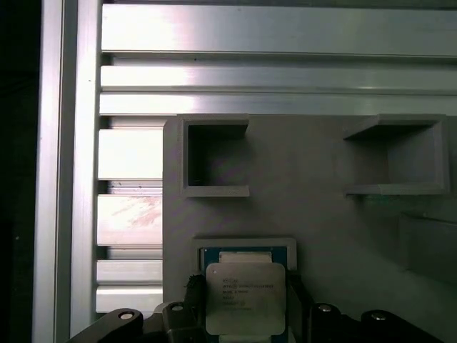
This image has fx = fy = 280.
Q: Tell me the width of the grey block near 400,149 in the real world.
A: 4.7cm
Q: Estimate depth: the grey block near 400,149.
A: Around 15.6cm.
